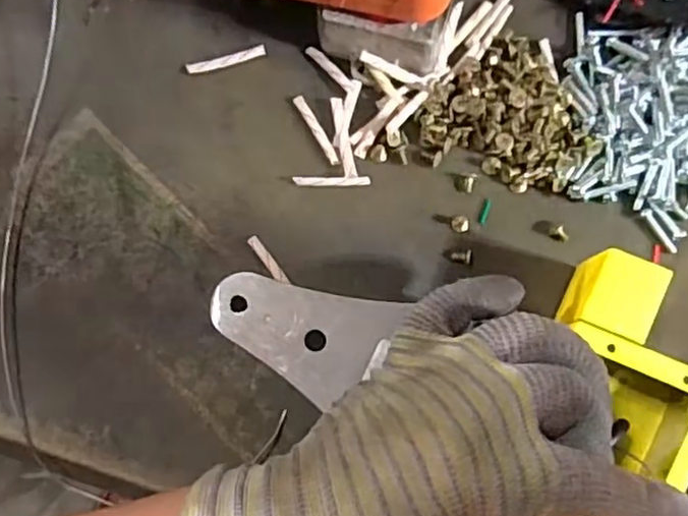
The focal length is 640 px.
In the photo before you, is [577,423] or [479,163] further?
[479,163]

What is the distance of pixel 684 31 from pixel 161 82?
232 millimetres

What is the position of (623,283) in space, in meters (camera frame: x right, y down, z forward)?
(0.107, 0.011, 0.252)

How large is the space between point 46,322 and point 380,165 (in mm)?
168

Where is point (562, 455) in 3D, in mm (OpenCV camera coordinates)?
(67, 61, 195)

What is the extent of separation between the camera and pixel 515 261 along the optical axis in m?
0.29

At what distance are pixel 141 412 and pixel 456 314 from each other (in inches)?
5.74

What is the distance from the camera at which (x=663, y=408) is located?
0.924ft

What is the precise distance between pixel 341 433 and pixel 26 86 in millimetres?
222

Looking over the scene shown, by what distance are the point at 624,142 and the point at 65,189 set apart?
25.0 cm

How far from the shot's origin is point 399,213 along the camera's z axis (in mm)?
297

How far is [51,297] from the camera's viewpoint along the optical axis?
0.939 feet

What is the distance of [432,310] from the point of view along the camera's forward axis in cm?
24.3

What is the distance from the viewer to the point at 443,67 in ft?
0.99

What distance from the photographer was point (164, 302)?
28.6cm

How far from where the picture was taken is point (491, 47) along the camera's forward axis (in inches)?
12.04

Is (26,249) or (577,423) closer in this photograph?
(577,423)

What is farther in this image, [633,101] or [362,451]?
[633,101]

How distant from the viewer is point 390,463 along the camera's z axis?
0.19m

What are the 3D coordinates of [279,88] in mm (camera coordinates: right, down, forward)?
(-30, -77, 306)
